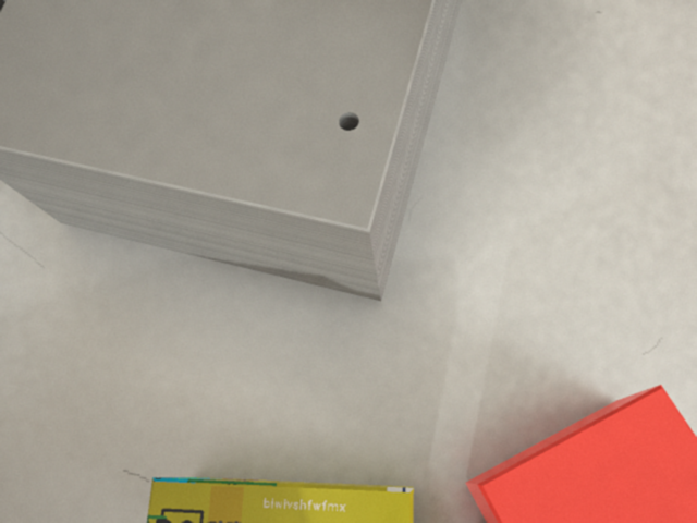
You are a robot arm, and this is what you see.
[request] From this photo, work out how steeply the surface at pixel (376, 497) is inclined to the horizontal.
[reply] around 0°
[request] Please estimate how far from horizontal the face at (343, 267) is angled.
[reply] around 90°
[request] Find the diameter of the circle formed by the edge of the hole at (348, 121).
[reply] around 5 mm
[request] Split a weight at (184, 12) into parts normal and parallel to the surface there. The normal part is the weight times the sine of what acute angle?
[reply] around 90°
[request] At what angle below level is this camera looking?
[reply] around 71°
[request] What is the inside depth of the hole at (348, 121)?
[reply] around 7 mm
